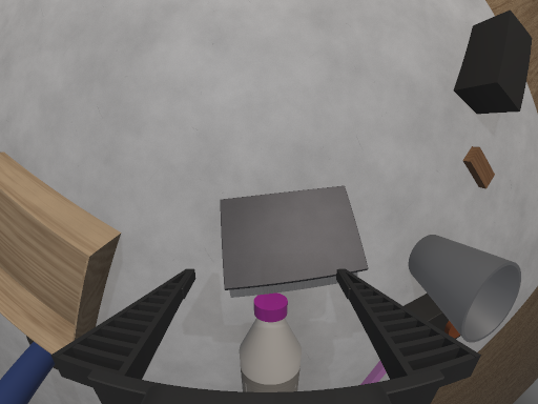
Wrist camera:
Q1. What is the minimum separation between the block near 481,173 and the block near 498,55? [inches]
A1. 1.6

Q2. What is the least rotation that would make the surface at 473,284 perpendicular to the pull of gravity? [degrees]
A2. 85

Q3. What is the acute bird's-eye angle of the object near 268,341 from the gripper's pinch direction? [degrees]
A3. 90

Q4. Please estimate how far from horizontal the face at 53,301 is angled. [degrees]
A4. 0

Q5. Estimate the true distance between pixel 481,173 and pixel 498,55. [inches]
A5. 5.2

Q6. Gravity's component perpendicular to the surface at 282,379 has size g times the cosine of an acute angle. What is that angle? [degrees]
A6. 17

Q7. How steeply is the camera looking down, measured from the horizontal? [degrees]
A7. 78

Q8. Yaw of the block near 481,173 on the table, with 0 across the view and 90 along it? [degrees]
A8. 41

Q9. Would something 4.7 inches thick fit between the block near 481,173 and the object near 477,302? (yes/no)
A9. No.

